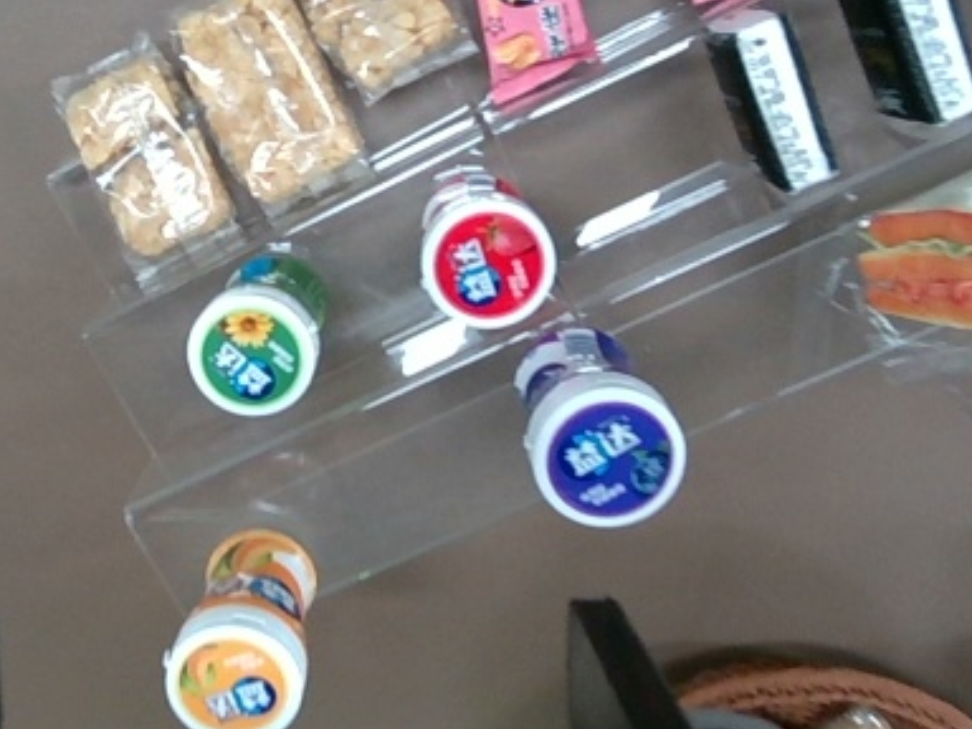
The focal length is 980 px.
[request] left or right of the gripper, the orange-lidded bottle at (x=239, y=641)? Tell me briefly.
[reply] Pretty sure it's left.
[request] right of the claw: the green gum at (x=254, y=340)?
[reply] no
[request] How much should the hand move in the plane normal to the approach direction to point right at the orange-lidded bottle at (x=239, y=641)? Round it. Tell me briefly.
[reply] Move 4 cm to the left and 12 cm down.
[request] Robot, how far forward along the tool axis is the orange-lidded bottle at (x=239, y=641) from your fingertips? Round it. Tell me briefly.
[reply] The orange-lidded bottle at (x=239, y=641): 21 cm.
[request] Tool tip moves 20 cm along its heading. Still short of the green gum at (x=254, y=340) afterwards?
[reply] yes
